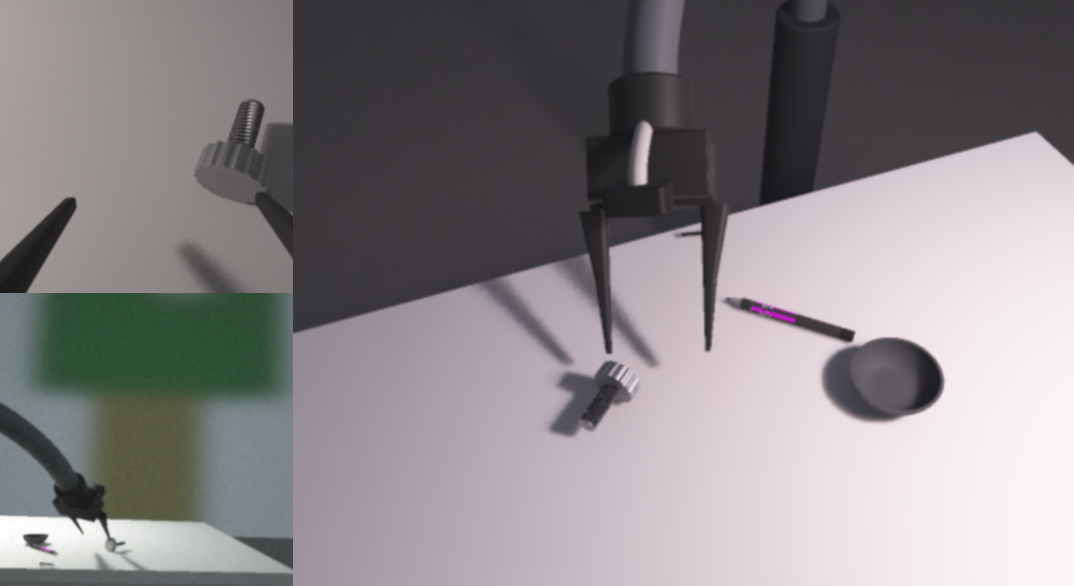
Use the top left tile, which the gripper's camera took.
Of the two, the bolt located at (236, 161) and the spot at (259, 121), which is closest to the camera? The bolt located at (236, 161) is nearer the lens.
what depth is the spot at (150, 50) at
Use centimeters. The depth is 24.6 cm.
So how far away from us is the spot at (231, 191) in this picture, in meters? 0.144 m or so.
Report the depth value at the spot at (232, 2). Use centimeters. Somewhere near 26.5 cm.
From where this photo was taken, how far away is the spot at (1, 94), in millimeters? Depth: 250 mm.
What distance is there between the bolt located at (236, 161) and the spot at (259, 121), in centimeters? ~4.3 cm
